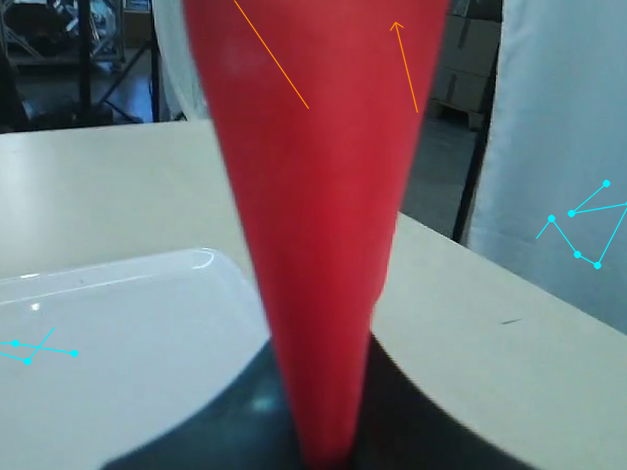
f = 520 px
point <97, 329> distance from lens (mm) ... 365
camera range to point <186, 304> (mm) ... 400
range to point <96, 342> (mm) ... 354
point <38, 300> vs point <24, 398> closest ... point <24, 398>
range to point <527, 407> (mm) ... 348
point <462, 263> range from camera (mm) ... 505
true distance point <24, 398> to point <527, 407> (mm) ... 309
